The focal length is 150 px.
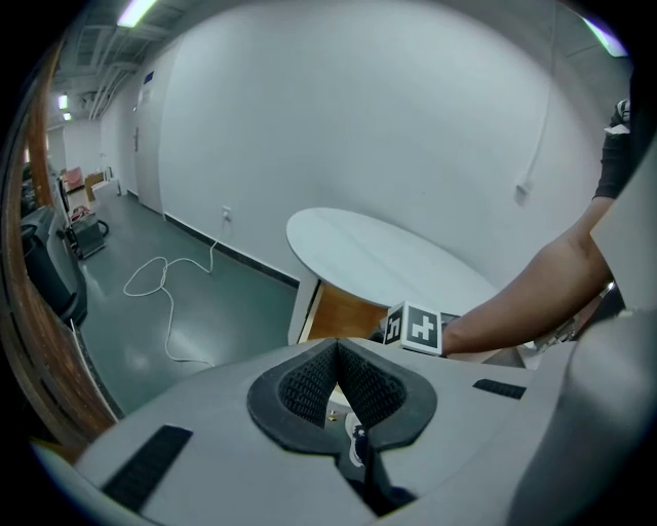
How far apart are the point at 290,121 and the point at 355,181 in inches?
19.87

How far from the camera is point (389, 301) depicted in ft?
0.974

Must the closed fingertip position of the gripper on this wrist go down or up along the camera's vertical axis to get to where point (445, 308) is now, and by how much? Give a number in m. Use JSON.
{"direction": "down", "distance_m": 0.065}

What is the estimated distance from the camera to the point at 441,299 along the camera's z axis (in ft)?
1.193

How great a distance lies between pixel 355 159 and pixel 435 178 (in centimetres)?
41.1

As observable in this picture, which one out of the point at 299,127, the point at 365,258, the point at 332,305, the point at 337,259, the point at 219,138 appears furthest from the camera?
the point at 219,138

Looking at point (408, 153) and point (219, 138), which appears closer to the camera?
point (408, 153)

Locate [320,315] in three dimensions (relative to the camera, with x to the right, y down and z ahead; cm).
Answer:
(-3.8, 17.8, 49.7)

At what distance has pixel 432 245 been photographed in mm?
776

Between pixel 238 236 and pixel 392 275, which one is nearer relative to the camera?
pixel 392 275

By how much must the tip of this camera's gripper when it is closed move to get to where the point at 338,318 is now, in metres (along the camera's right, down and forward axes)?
(0.013, 0.140, 0.400)

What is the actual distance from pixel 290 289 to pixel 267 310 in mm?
266

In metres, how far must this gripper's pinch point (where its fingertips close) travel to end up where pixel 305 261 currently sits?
0.225

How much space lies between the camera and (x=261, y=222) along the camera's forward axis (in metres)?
1.018

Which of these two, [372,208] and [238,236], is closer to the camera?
[372,208]

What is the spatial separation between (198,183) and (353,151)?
1.291 m

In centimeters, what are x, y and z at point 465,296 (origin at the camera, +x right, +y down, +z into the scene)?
(45.2, 11.6, 42.6)

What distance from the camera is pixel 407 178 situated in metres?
0.672

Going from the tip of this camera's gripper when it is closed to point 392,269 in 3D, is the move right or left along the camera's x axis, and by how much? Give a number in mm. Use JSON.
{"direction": "right", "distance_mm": 157}

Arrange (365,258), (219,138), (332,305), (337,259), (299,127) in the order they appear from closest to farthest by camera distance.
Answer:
1. (337,259)
2. (365,258)
3. (332,305)
4. (299,127)
5. (219,138)

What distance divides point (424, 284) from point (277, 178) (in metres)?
0.930

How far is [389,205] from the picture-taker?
0.759m

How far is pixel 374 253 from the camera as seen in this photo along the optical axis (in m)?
0.451

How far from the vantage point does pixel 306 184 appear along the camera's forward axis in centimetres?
81.9

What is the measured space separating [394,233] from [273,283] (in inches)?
38.78

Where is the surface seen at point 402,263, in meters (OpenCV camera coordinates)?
(0.220, 0.004, 0.459)

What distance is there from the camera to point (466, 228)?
0.687 meters
